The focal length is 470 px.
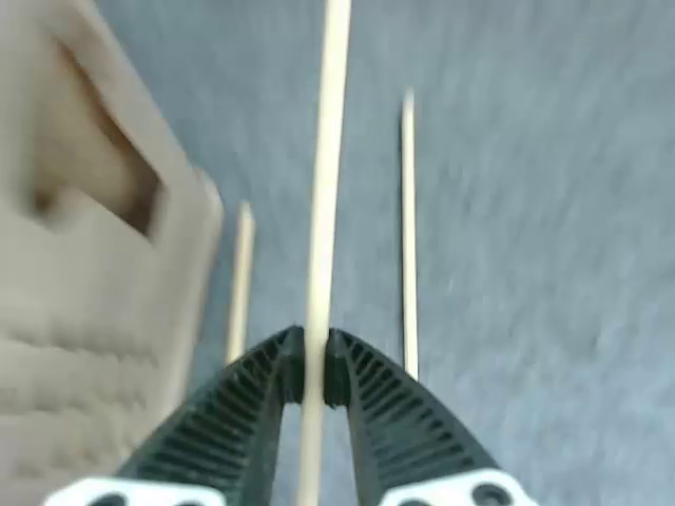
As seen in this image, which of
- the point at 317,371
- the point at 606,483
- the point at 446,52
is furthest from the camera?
the point at 446,52

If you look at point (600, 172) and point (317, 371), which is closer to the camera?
point (317, 371)

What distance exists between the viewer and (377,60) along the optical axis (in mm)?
283

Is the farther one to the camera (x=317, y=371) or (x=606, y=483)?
(x=606, y=483)

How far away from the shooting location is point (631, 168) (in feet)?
0.82

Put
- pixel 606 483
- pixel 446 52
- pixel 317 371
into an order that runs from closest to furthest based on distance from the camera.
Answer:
pixel 317 371, pixel 606 483, pixel 446 52

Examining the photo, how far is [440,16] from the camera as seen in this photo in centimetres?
29.5

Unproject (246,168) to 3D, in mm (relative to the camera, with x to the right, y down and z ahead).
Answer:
(-56, -46, 255)

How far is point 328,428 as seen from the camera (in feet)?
0.71

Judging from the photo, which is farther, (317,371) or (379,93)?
(379,93)

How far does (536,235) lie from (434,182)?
0.189 ft

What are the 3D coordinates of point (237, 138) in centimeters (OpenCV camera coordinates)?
(-6.2, -6.3, 26.2)

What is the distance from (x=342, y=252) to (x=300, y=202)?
0.117 feet

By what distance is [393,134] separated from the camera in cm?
26.3

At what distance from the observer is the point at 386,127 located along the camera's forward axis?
264 mm

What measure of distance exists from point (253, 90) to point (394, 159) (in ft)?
0.30

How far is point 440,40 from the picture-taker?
288mm

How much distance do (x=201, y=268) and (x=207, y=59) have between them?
0.428 ft

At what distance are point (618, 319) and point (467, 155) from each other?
0.11 m

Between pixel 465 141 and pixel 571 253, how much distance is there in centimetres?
8.0

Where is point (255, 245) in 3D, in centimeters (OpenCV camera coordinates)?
(-4.9, -0.4, 24.3)

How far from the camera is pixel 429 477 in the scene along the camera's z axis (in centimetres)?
8.0

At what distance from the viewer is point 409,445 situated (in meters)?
0.09
